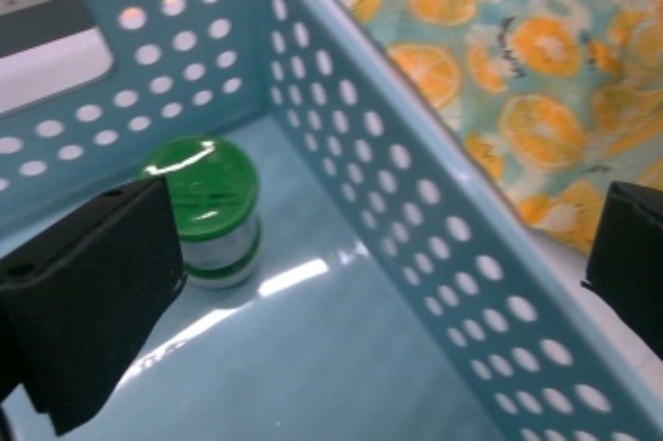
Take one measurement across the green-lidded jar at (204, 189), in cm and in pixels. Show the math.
Real size ≈ 5.9 cm
Edges: (179, 138), (247, 273)
Size in pixels = √((247 − 179)² + (273 − 138)²) = 151 px
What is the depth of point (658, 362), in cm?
19.7
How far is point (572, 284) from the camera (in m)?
0.205
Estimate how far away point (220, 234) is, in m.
0.133
